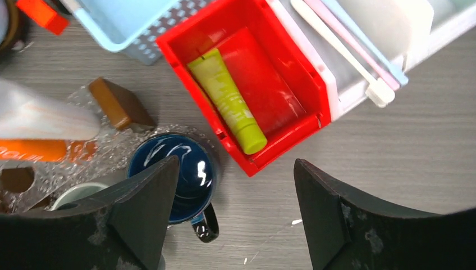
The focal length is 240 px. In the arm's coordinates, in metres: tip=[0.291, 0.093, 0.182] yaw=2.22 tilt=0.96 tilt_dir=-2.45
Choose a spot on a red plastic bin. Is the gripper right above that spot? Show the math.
Red plastic bin: pixel (270, 84)
Spot straight below the gripper: (243, 159)
Offset right in the picture: about 0.033 m
Offset up in the picture: about 0.098 m
Picture right, in the arm's axes = (cos(yaw), sin(yaw)) = (cos(2.22), sin(2.22)) = (-0.605, 0.797)
Picture up, in the arm's axes = (-sin(yaw), cos(yaw)) = (-0.797, -0.605)
Move = offset right * picture right + offset up * picture up = 0.033 * (-0.605, 0.797) + 0.098 * (-0.797, -0.605) = (-0.098, -0.033) m
New position = tip + move = (0.291, 0.093) + (-0.098, -0.033) = (0.193, 0.060) m
Length of the move = sqrt((-0.098)^2 + (-0.033)^2) = 0.103 m
Lined up (within 0.02 m)? 0.103 >= 0.02, so no
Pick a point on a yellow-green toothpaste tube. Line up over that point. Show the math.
Yellow-green toothpaste tube: pixel (227, 100)
Spot straight below the gripper: (243, 159)
Offset right in the picture: about -0.019 m
Offset up in the picture: about 0.067 m
Picture right, in the arm's axes = (cos(yaw), sin(yaw)) = (cos(2.22), sin(2.22)) = (-0.605, 0.797)
Picture up, in the arm's axes = (-sin(yaw), cos(yaw)) = (-0.797, -0.605)
Move = offset right * picture right + offset up * picture up = -0.019 * (-0.605, 0.797) + 0.067 * (-0.797, -0.605) = (-0.042, -0.056) m
New position = tip + move = (0.291, 0.093) + (-0.042, -0.056) = (0.249, 0.037) m
Length of the move = sqrt((-0.042)^2 + (-0.056)^2) = 0.070 m
Lined up already (within 0.02 m)? 0.070 >= 0.02, so no
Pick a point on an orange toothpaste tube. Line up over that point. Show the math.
Orange toothpaste tube: pixel (33, 149)
Spot straight below the gripper: (243, 159)
Offset right in the picture: about -0.198 m
Offset up in the picture: about 0.009 m
Picture right, in the arm's axes = (cos(yaw), sin(yaw)) = (cos(2.22), sin(2.22)) = (-0.605, 0.797)
Picture up, in the arm's axes = (-sin(yaw), cos(yaw)) = (-0.797, -0.605)
Move = offset right * picture right + offset up * picture up = -0.198 * (-0.605, 0.797) + 0.009 * (-0.797, -0.605) = (0.113, -0.163) m
New position = tip + move = (0.291, 0.093) + (0.113, -0.163) = (0.404, -0.070) m
Length of the move = sqrt(0.113^2 + (-0.163)^2) = 0.198 m
Lined up already (within 0.02 m)? 0.198 >= 0.02, so no
